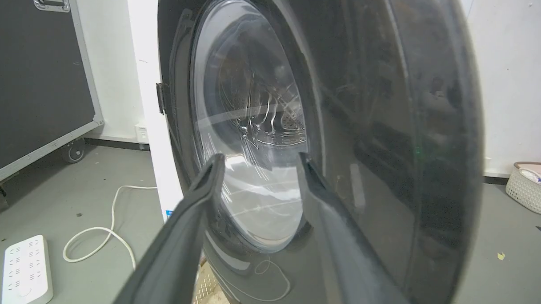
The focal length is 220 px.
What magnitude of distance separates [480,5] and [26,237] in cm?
177.2

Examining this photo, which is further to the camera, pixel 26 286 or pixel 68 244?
pixel 68 244

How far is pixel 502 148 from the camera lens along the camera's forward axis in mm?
1009

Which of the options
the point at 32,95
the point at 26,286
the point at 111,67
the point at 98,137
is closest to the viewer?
the point at 26,286

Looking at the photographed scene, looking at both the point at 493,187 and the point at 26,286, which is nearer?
the point at 26,286

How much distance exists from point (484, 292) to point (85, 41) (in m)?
1.763

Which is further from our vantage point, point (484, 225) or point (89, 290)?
point (484, 225)

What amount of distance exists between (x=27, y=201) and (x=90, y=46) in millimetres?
713

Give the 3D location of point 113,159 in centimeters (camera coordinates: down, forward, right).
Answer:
(4.2, 107.9, -80.9)

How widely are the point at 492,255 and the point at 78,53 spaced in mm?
1809

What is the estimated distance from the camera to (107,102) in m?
1.061

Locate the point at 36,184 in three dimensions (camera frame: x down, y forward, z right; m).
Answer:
(0.143, 0.874, -1.021)

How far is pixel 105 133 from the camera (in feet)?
3.745

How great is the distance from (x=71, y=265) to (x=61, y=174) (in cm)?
58.3

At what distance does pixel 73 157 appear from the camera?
1016mm

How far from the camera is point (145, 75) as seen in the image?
42.8cm

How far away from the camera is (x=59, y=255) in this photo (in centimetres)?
60.2

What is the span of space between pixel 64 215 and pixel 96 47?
74.6 centimetres

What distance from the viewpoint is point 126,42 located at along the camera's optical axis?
923 millimetres

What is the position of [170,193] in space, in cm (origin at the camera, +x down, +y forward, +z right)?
(11.0, 56.8, -26.7)

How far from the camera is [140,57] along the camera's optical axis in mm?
413

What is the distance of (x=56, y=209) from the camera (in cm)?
76.2

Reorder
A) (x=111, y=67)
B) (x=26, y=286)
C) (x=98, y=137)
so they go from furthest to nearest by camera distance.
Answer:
(x=98, y=137), (x=111, y=67), (x=26, y=286)
